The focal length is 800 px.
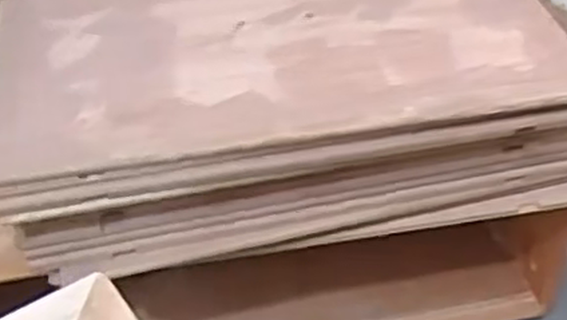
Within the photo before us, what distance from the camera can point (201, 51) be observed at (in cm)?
107.0

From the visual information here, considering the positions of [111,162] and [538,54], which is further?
[538,54]

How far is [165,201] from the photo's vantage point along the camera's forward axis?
0.952 m

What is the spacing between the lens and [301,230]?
1030 millimetres

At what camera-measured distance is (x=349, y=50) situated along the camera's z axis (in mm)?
1049

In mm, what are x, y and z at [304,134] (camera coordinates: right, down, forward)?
(24, -30, 931)

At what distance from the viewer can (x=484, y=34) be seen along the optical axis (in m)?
1.070

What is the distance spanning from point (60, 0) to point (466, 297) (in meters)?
0.835

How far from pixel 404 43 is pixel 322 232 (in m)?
0.270

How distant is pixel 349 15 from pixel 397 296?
1.787 ft

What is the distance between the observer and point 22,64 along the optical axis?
102.3 cm

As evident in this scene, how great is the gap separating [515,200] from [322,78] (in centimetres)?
31.9

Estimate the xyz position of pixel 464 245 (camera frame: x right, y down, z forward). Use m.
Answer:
(0.324, 0.153, 1.435)

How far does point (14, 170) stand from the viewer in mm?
883

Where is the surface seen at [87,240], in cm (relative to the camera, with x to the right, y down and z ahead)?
(-23.4, 9.6, 96.6)

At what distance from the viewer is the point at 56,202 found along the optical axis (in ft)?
2.958

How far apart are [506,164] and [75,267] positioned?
56.7cm

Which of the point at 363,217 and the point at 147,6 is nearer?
the point at 363,217

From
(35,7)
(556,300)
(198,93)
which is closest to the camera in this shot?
(198,93)

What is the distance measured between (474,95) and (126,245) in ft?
1.510

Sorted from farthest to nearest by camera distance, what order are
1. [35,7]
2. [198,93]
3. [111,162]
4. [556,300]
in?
[556,300]
[35,7]
[198,93]
[111,162]

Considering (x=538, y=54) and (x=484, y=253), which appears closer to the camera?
(x=538, y=54)

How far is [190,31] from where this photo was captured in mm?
1105
